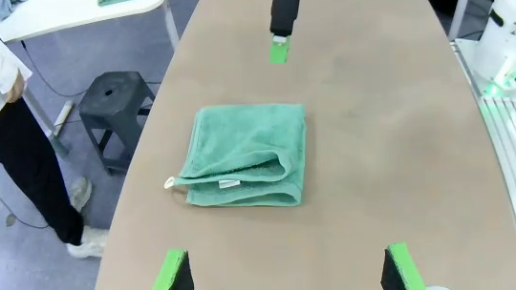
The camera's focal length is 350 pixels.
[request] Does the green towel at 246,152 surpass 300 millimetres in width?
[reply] no
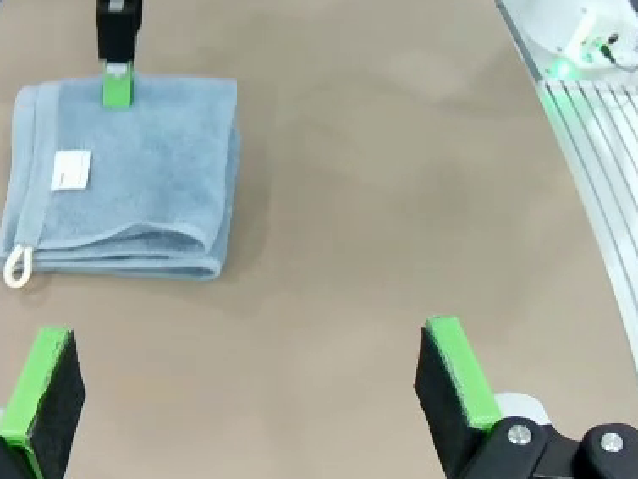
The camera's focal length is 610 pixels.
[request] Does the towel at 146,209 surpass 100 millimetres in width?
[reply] yes
